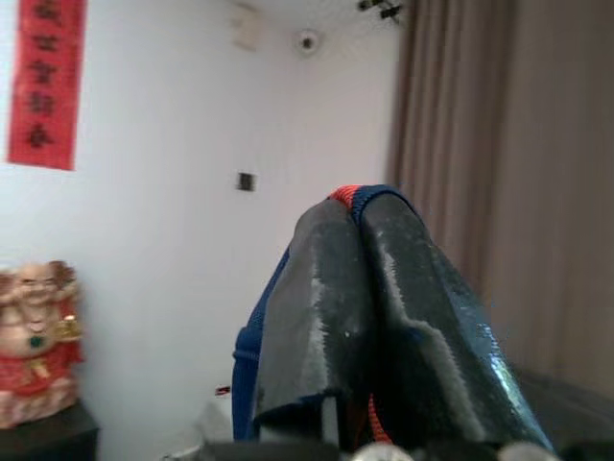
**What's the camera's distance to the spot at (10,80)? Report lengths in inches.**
Maybe 43.4 inches.

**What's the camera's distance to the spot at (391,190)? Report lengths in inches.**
Maybe 3.5 inches.

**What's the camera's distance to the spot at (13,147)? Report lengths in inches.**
Maybe 43.9 inches.

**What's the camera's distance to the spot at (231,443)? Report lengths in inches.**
Maybe 2.4 inches.

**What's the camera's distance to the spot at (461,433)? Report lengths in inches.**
Maybe 2.5 inches.

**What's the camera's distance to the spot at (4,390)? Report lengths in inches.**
Maybe 40.0 inches.

